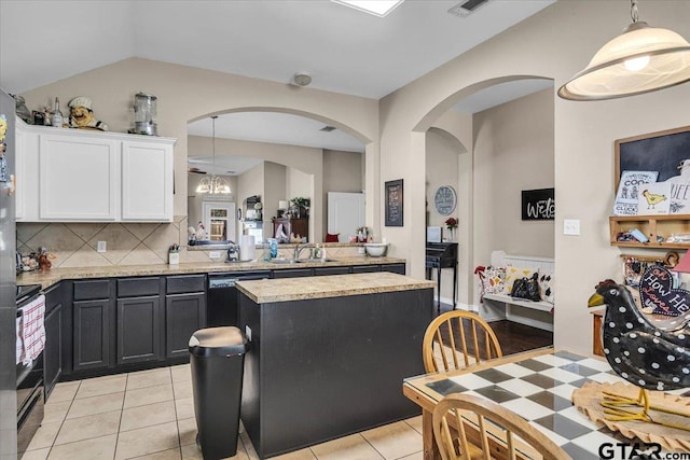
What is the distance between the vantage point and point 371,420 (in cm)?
253

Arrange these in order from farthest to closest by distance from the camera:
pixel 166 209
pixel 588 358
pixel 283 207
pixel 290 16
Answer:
pixel 283 207
pixel 166 209
pixel 290 16
pixel 588 358

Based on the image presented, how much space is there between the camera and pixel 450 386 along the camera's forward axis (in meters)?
1.43

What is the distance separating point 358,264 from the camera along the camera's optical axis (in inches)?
177

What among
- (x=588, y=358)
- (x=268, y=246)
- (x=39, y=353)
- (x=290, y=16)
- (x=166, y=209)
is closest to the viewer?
(x=588, y=358)

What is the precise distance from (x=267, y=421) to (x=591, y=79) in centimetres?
238

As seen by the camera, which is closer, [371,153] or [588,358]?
[588,358]

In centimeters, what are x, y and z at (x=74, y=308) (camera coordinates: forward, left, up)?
(325, 228, -67)

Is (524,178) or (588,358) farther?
(524,178)

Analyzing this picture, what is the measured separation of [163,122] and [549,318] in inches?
201

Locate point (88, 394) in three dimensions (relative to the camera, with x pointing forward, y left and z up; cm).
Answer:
(304, 203, -131)

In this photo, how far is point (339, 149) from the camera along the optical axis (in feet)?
27.6

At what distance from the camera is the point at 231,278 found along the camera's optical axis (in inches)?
152

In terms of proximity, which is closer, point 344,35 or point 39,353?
point 39,353

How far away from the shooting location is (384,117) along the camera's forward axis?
205 inches

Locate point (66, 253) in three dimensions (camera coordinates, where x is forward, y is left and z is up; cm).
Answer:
(367, 267, -23)

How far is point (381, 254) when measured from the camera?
16.6 feet

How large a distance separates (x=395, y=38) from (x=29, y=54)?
3036 millimetres

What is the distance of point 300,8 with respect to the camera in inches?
121

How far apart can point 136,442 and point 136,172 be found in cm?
238

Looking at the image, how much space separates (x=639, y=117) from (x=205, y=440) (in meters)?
3.31

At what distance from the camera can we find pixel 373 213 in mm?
5320

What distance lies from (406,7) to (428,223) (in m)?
4.19
